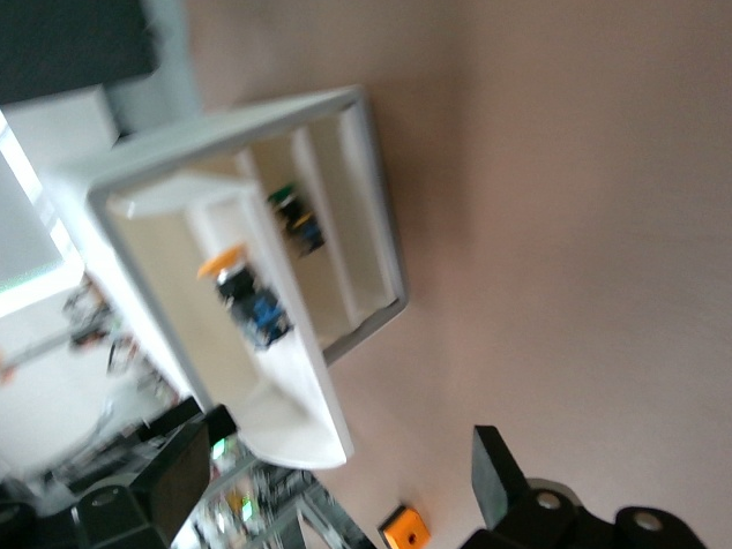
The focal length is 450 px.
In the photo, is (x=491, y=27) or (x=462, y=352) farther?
(x=462, y=352)

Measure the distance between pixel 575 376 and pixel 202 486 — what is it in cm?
40.2

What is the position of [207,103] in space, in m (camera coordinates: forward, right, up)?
(0.779, -0.276, 0.298)

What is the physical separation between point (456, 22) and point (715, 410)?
378mm

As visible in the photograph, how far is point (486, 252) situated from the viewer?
0.458 metres

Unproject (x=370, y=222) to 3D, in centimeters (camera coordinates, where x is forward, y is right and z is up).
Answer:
(54.3, 0.5, 6.3)

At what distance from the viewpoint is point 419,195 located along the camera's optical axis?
0.493m

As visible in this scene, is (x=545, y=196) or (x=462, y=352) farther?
(x=462, y=352)

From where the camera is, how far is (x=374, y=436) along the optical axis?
3.021ft

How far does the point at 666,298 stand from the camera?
1.119 ft

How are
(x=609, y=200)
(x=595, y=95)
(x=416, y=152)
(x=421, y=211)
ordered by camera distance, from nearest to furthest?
1. (x=595, y=95)
2. (x=609, y=200)
3. (x=416, y=152)
4. (x=421, y=211)

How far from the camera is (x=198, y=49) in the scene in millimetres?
717

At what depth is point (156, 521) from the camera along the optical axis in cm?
11.4

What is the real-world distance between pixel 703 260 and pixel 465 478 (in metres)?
0.535

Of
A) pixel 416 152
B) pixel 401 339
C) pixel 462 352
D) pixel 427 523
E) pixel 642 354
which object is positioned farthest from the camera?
pixel 427 523

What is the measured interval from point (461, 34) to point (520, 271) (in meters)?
0.220

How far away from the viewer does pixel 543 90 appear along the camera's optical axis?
0.340 meters

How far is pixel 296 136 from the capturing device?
446 millimetres

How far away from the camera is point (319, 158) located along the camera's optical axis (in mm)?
492

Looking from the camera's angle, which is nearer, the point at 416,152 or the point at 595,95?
the point at 595,95

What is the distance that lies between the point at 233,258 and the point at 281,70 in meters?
0.336

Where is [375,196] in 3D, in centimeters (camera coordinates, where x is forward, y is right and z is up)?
(52.4, 1.1, 9.1)

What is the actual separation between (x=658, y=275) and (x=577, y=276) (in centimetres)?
6.5
